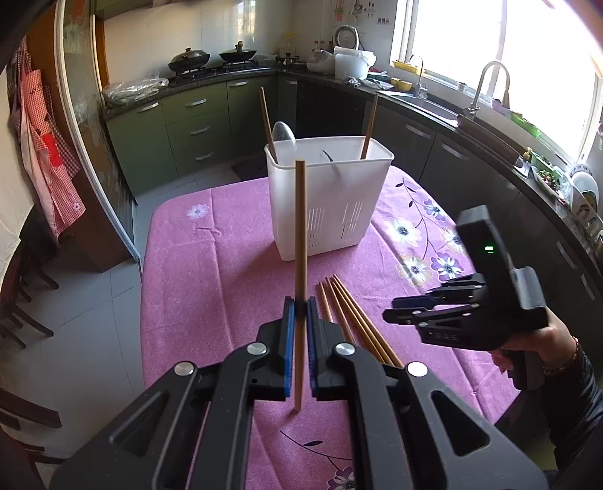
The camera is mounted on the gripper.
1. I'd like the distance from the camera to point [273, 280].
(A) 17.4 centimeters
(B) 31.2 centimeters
B
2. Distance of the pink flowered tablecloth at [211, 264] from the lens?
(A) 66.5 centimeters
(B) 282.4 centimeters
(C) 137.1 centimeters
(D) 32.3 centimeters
D
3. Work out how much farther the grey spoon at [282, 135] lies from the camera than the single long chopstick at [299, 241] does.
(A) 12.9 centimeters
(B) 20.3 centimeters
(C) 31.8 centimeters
A
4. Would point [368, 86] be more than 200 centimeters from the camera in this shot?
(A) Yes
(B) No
B
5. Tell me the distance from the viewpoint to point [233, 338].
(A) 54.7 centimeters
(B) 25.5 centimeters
B
